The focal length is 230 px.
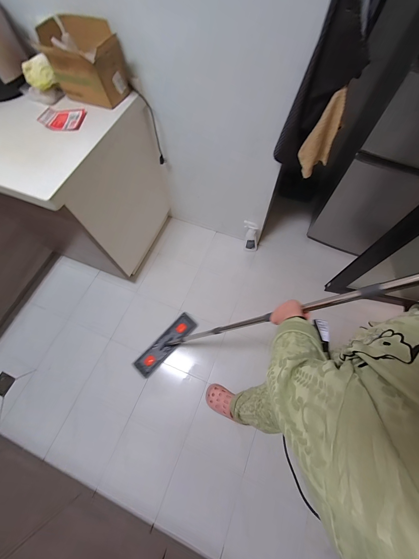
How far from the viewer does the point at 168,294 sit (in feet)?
4.771

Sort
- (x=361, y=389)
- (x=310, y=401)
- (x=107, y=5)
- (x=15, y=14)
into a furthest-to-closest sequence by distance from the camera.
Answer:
(x=15, y=14), (x=107, y=5), (x=310, y=401), (x=361, y=389)

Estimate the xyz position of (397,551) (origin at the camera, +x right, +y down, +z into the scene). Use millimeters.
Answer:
(94, 136, 113)

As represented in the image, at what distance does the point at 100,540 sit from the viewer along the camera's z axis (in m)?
0.800

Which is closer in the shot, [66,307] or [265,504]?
[265,504]

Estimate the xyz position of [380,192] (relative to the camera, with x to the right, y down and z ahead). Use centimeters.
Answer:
(102.0, -51.8, 134.8)

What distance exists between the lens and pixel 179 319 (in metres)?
1.327

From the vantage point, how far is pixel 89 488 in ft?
3.439

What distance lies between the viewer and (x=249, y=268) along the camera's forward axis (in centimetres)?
152.6

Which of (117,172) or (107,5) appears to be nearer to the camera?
(107,5)

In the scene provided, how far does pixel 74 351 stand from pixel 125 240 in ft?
2.336

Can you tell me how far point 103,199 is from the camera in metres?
1.190

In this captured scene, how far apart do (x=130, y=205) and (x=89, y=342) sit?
2.742ft

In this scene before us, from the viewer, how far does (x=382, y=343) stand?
0.244 metres

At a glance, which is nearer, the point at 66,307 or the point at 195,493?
the point at 195,493

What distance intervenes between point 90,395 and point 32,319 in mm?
636

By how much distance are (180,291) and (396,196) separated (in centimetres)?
141.6

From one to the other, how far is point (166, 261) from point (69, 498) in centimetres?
122.5

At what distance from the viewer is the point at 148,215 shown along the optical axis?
53.51 inches

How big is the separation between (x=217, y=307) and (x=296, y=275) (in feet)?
1.862

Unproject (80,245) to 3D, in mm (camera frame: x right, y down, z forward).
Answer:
(-654, -170, 1143)

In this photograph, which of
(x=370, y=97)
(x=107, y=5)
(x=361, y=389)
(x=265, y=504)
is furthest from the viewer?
(x=370, y=97)

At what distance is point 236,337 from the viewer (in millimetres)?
1296
